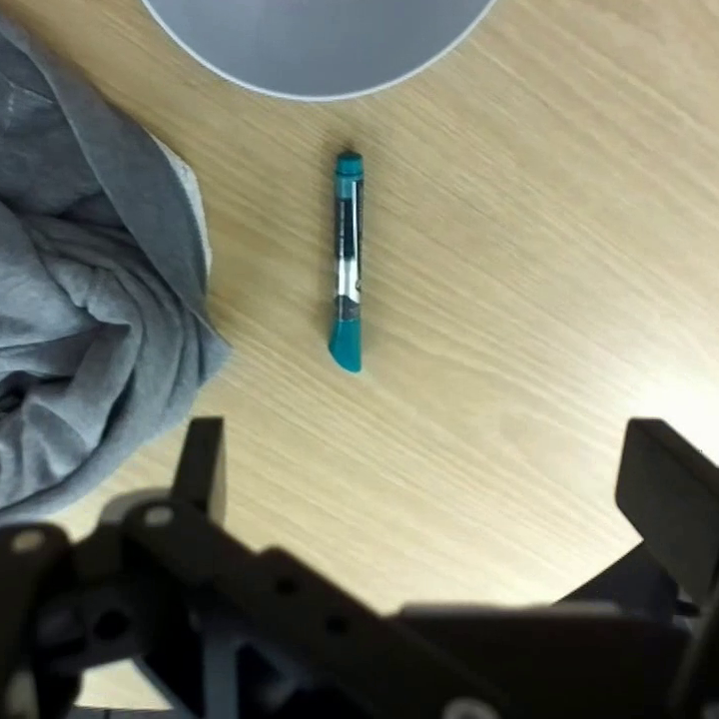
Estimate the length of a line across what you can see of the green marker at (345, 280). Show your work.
Real span ≈ 13.2 cm
Edges: (345, 369), (347, 150)
Span in pixels = √((347 - 345)² + (369 - 150)²) = 219 px
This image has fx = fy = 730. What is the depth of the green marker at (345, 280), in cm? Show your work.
Distance from the camera = focal length × real span / span in pixels = 730 × 13.2 / 219 = 44.0 cm
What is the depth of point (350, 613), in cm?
8.6
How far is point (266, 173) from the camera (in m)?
0.404
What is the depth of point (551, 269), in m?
0.432
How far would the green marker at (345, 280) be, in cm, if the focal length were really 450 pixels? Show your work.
Distance from the camera = focal length × real span / span in pixels = 450 × 13.2 / 219 = 27.1 cm
